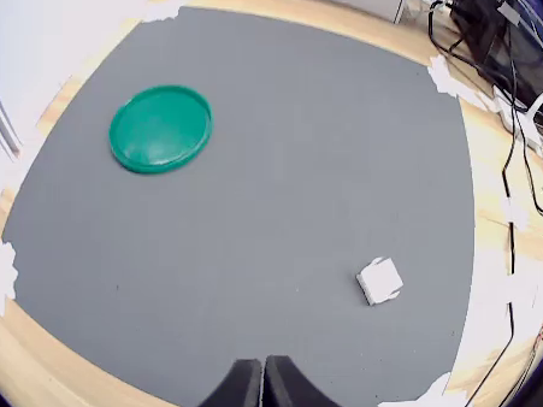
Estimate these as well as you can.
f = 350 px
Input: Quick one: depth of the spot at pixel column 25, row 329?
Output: About 0.163 metres
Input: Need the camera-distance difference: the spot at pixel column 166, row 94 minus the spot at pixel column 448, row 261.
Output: About 0.045 metres
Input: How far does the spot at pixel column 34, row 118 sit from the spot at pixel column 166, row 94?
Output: About 0.151 metres
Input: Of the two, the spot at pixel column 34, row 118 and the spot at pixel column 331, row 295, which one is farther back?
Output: The spot at pixel column 34, row 118
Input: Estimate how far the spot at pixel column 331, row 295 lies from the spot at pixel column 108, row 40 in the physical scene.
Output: About 0.354 metres
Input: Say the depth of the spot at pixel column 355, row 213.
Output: About 0.236 metres
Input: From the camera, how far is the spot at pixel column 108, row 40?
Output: About 0.313 metres
